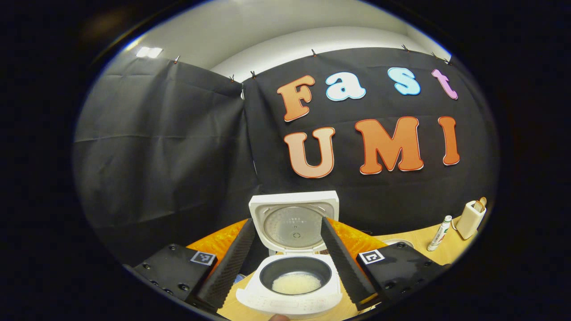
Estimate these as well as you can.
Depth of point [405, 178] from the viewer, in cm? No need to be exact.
54 cm.
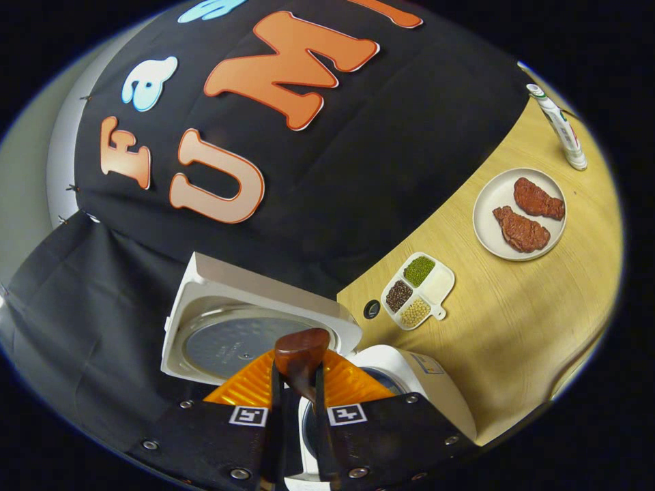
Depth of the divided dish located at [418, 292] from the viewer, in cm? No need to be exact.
44 cm.
